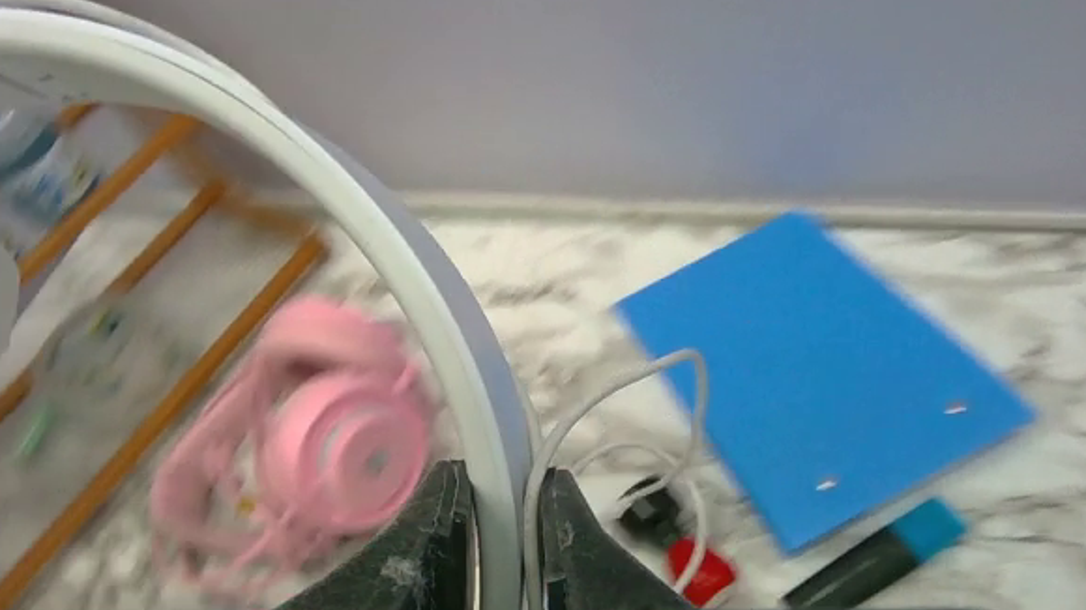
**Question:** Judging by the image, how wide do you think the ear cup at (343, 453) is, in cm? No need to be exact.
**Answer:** Best guess: 11 cm.

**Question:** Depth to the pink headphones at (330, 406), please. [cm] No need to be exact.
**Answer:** Roughly 44 cm from the viewpoint.

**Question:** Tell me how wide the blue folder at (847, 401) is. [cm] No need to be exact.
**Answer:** Looks like 16 cm.

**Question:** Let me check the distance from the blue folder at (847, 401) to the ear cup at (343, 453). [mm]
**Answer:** roughly 306 mm

